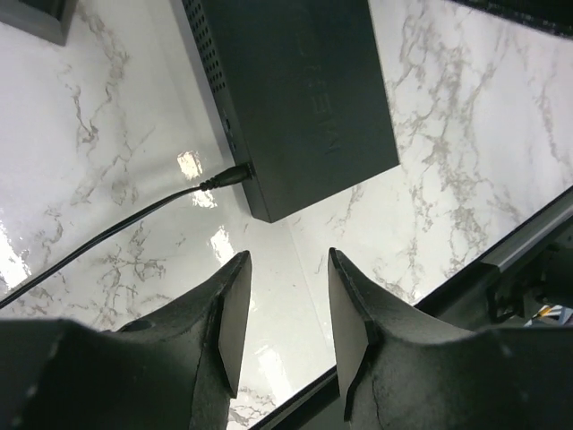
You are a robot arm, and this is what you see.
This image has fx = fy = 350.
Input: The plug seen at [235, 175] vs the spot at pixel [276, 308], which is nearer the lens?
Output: plug seen at [235, 175]
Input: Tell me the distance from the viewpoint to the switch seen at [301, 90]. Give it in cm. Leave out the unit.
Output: 18
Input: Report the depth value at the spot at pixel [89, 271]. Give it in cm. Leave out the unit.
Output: 17
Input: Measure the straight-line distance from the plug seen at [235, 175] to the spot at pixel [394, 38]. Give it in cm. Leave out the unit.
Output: 16
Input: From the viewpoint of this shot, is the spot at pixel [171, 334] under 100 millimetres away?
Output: yes
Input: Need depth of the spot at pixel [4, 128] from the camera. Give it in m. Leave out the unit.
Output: 0.14
